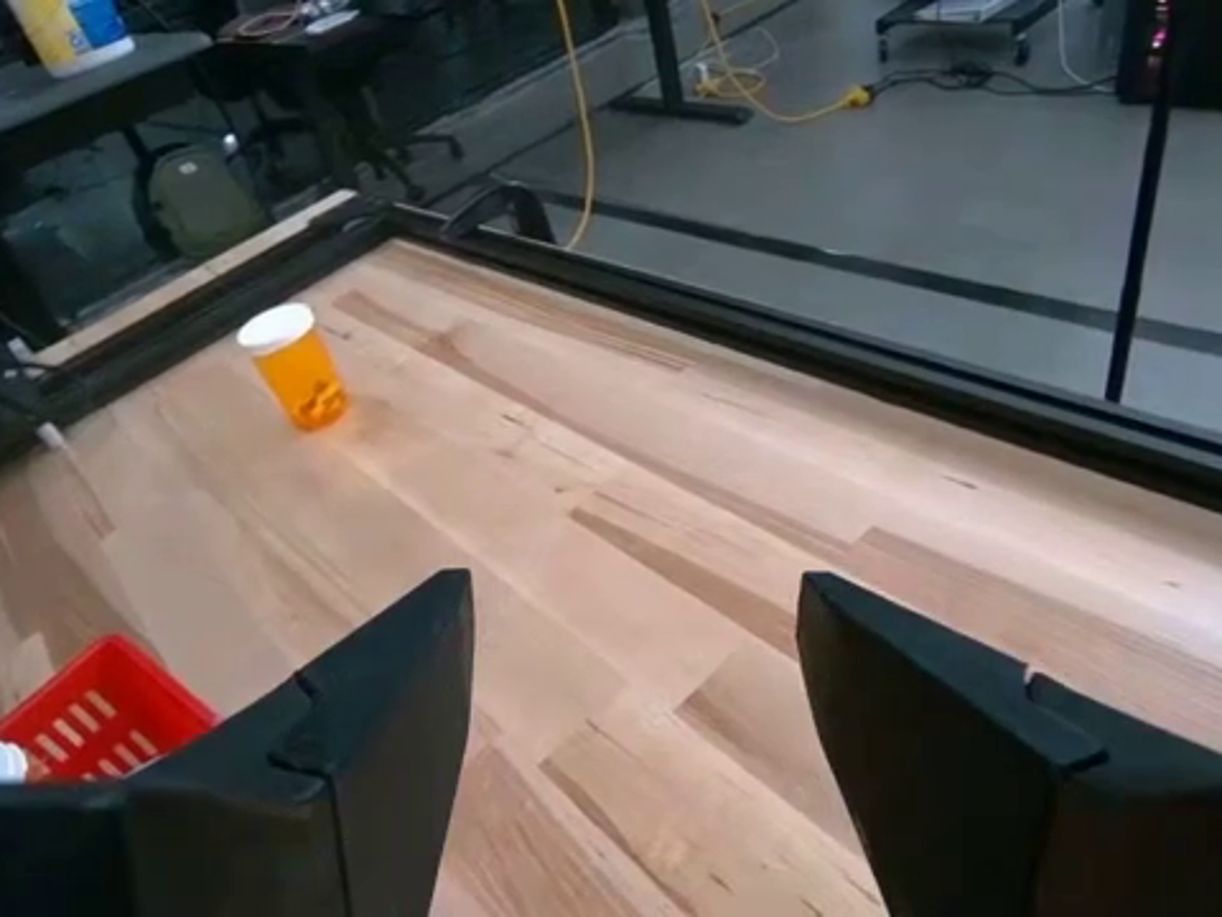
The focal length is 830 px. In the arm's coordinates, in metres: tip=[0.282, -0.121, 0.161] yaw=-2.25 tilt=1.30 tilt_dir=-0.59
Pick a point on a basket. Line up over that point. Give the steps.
Basket: pixel (110, 714)
Going straight down, the gripper lands: below the image
Gap right in the image: about -0.236 m
Gap up in the image: about 0.119 m
Image right, in the arm's axes = (cos(yaw), sin(yaw)) = (cos(-2.25), sin(-2.25)) = (-0.628, -0.778)
Image up, in the arm's axes = (-sin(yaw), cos(yaw)) = (0.778, -0.628)
Move = gap right * image right + gap up * image up = -0.236 * (-0.628, -0.778) + 0.119 * (0.778, -0.628) = (0.241, 0.109) m
New position = tip + move = (0.282, -0.121) + (0.241, 0.109) = (0.523, -0.012) m
Distance to move = sqrt(0.241^2 + 0.109^2) = 0.265 m
Lined up before moving (within 0.02 m)? 0.265 >= 0.02, so no
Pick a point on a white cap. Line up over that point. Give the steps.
White cap: pixel (281, 327)
Going straight down, the gripper lands: below the image
Gap right in the image: about -0.216 m
Gap up in the image: about 0.359 m
Image right, in the arm's axes = (cos(yaw), sin(yaw)) = (cos(-2.25), sin(-2.25)) = (-0.628, -0.778)
Image up, in the arm's axes = (-sin(yaw), cos(yaw)) = (0.778, -0.628)
Move = gap right * image right + gap up * image up = -0.216 * (-0.628, -0.778) + 0.359 * (0.778, -0.628) = (0.415, -0.057) m
New position = tip + move = (0.282, -0.121) + (0.415, -0.057) = (0.697, -0.178) m
Distance to move = sqrt(0.415^2 + (-0.057)^2) = 0.419 m
Lined up before moving (within 0.02 m)? 0.419 >= 0.02, so no
